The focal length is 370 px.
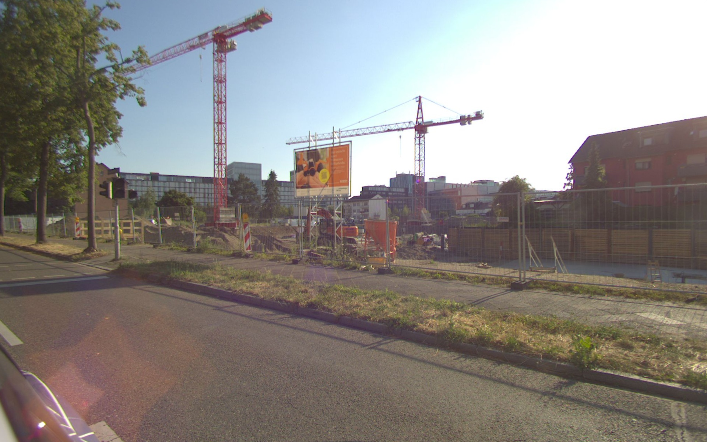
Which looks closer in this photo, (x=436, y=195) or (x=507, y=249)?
(x=436, y=195)

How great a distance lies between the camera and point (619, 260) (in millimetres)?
34530

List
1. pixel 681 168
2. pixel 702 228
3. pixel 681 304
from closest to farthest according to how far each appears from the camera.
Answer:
pixel 681 304
pixel 702 228
pixel 681 168

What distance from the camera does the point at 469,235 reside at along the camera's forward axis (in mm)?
43624

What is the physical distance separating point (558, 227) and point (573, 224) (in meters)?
1.64

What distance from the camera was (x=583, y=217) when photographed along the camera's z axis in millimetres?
38082

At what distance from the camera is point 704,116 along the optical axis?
147ft

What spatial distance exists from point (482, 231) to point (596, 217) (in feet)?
36.5

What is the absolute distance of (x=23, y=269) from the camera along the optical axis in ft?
40.3

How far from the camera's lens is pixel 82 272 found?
38.2ft

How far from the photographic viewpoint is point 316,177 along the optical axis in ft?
50.1

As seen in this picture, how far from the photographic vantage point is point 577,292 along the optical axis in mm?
7052

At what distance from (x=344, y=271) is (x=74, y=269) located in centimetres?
935

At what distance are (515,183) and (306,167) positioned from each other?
33.2 metres

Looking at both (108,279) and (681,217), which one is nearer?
(108,279)

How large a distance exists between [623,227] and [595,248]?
2.93 m

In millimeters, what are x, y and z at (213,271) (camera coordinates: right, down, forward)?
(-3745, 1388, 10191)

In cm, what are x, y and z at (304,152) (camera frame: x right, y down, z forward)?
(-186, -278, 1566)

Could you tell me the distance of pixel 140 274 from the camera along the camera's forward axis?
10.5 metres

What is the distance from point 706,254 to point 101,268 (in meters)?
42.7

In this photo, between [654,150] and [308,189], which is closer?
[308,189]

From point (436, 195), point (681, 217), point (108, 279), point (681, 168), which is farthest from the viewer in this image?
point (681, 168)

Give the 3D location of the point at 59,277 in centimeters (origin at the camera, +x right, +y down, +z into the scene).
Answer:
(-826, 159, 1051)
